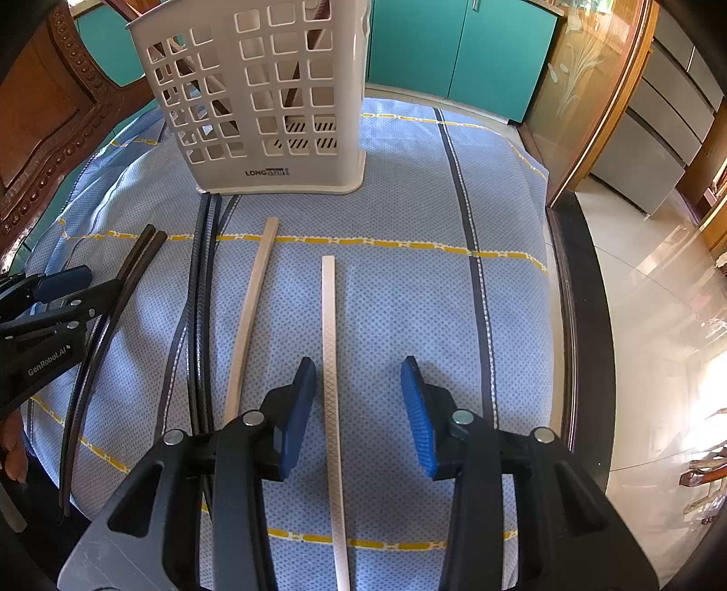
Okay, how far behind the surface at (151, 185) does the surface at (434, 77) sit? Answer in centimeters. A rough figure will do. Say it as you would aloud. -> Eighty-seven centimetres.
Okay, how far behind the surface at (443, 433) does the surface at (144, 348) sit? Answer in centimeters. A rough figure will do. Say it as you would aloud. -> Five centimetres.
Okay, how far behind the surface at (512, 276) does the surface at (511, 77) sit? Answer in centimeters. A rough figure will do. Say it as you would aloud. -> Seventy-six centimetres.
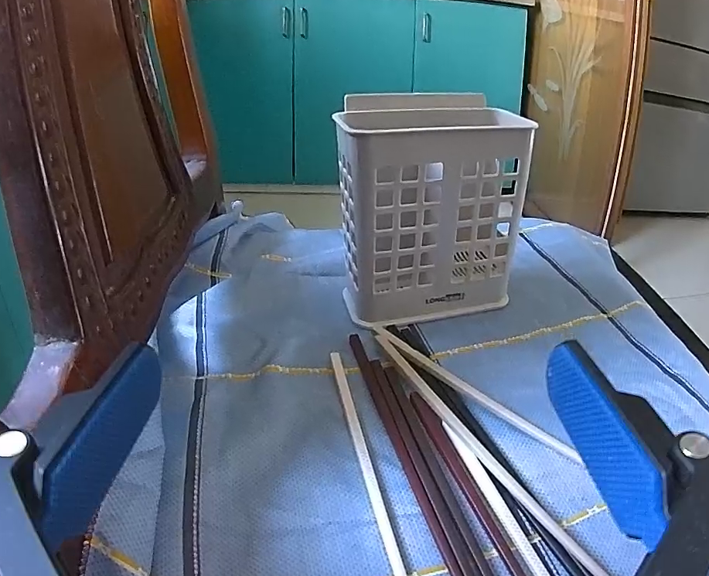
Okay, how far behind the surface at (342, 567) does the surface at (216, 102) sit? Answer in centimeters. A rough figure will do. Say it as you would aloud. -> One hundred thirty-six centimetres.
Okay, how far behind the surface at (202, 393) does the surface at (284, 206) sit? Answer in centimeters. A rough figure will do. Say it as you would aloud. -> One hundred thirty-seven centimetres.
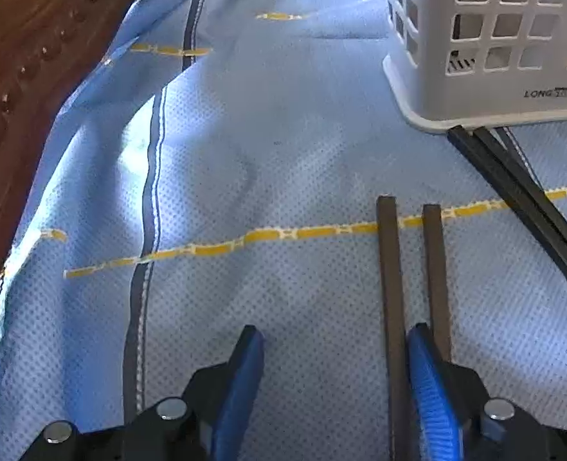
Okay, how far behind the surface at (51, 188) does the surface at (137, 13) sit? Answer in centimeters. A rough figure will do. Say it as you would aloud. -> Five centimetres.
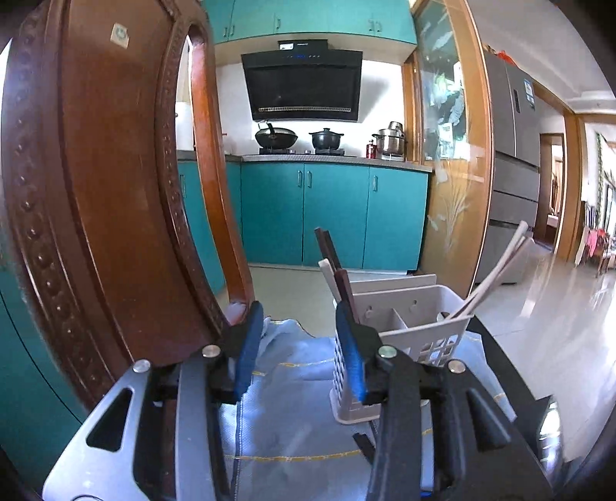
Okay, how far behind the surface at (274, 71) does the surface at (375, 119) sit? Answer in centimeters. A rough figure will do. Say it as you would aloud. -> Thirty-two centimetres.
